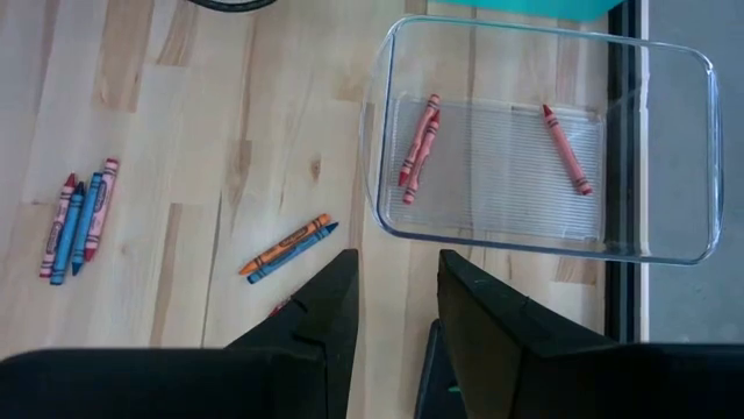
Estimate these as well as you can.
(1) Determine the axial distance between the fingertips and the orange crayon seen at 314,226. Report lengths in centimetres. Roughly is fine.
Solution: roughly 21 cm
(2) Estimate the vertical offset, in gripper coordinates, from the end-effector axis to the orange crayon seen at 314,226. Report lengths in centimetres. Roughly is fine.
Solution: 8 cm down
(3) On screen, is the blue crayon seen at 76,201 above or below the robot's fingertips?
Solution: above
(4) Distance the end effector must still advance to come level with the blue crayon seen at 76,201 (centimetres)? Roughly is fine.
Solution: roughly 21 cm
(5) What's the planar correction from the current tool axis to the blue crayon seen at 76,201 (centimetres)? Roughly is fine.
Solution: 27 cm left, 6 cm down
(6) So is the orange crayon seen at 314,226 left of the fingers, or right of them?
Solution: left
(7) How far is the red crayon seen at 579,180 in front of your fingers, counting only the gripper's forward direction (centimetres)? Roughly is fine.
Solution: roughly 24 cm
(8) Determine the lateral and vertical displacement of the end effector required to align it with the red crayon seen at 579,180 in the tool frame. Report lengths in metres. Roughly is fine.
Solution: 0.19 m right, 0.04 m down
